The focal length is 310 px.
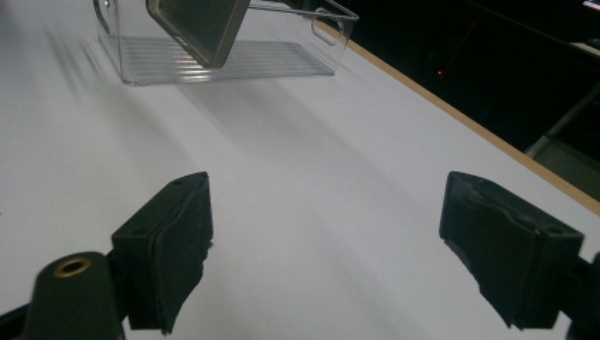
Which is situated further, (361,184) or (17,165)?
(361,184)

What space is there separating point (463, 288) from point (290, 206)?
123 millimetres

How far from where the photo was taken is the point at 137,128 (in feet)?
0.729

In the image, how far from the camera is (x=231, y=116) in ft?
0.871

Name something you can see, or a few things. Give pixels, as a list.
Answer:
- tray (227, 60)
- case (203, 29)

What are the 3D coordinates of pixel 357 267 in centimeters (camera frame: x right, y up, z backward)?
(3.5, -5.8, -18.5)

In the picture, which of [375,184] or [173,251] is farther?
[375,184]

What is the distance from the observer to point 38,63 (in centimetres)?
24.5

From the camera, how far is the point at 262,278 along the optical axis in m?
0.163

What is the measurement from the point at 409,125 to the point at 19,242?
1.124 ft

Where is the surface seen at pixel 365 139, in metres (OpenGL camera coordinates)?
(0.065, 0.029, -0.301)

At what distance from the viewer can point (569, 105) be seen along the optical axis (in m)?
1.280

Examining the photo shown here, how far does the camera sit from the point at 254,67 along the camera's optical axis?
13.62 inches

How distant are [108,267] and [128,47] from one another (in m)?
0.304

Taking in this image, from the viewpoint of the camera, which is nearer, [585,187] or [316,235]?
[316,235]

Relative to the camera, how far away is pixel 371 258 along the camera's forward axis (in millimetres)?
193

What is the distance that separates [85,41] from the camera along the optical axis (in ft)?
0.942

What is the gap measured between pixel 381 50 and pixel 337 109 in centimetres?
138.4
